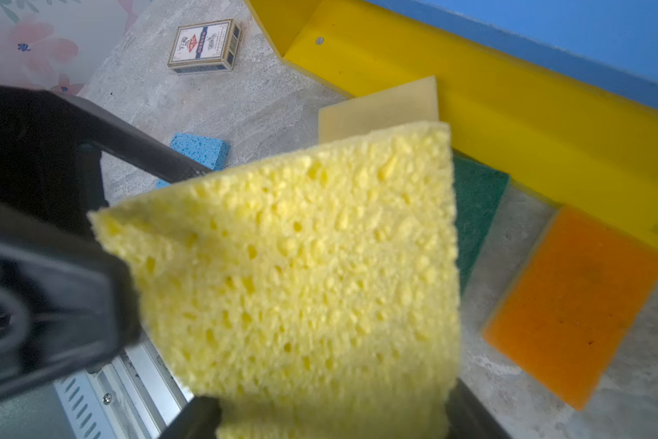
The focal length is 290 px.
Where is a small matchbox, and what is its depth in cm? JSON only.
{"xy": [205, 46], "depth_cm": 37.6}
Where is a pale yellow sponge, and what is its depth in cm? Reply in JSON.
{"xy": [290, 257], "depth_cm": 6.3}
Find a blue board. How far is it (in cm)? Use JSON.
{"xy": [654, 22], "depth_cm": 12.0}
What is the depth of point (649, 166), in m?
0.22
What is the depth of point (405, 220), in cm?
6.1
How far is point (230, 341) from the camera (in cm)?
6.9
